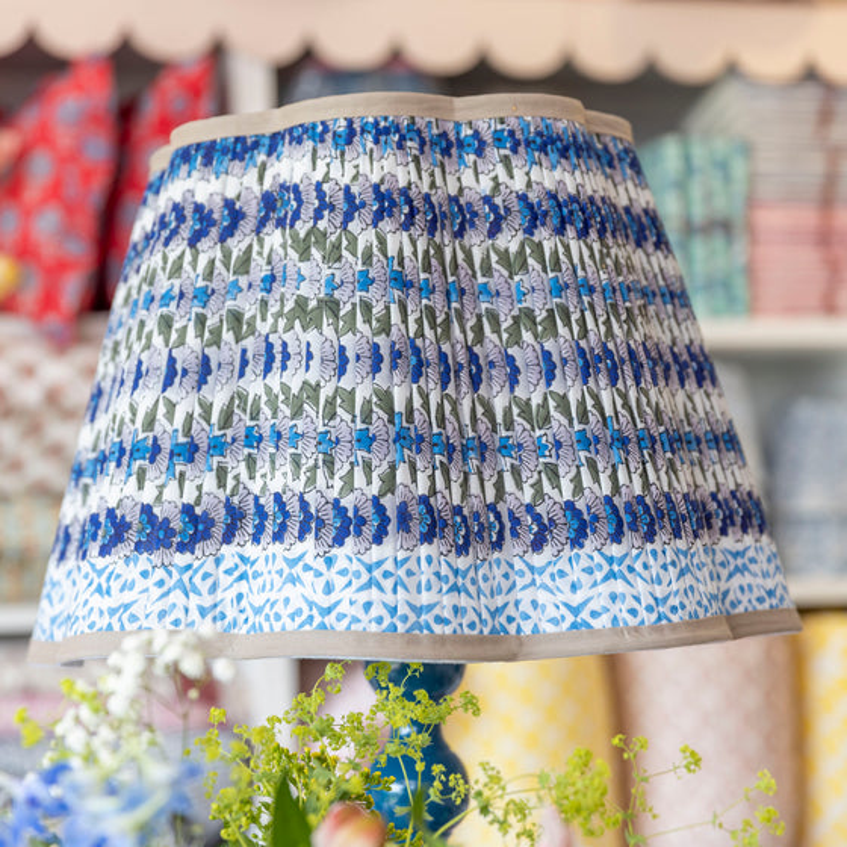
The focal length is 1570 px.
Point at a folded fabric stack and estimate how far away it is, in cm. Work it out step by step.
Location: (704, 215)
Endpoints: (687, 136), (726, 313)
Span in the image = √((726 − 687)² + (313 − 136)²) = 181 px
Actual span ≈ 16.7 cm
Distance from the camera = focal length × actual span / span in the image = 1570 × 16.7 / 181 = 144.9 cm
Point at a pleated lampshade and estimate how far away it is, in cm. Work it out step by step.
Location: (406, 403)
Endpoints: (97, 384), (732, 427)
Span in the image = √((732 − 97)² + (427 − 384)²) = 636 px
Actual span ≈ 31.8 cm
Distance from the camera = focal length × actual span / span in the image = 1570 × 31.8 / 636 = 78.5 cm
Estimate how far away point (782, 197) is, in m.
1.461
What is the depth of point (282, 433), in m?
0.769
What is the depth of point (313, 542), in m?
0.750
